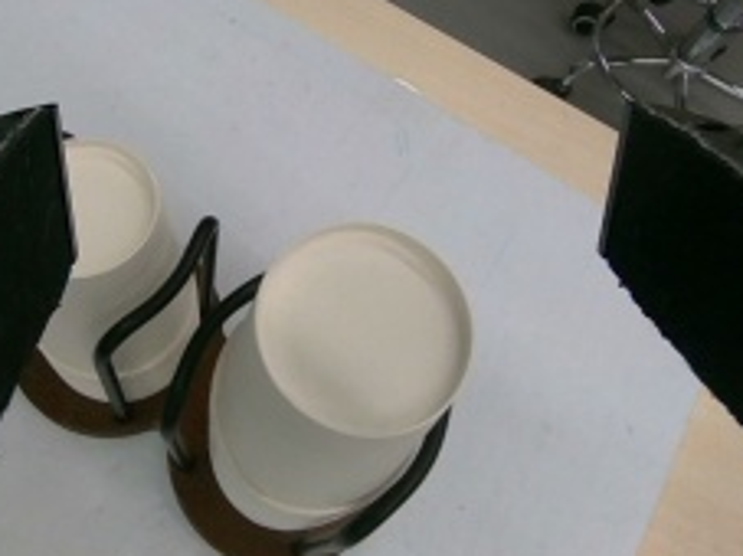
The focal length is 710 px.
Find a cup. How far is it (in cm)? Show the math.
Location: (345, 351)
Edges: (243, 321), (420, 438)
Size in pixels = √((420 - 243)² + (438 - 321)²) = 212 px
Physical size ≈ 4.8 cm
Distance = focal length × physical size / size in pixels = 710 × 4.8 / 212 = 16.1 cm
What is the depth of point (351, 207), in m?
0.415
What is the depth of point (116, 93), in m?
0.441
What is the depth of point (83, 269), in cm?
22.8
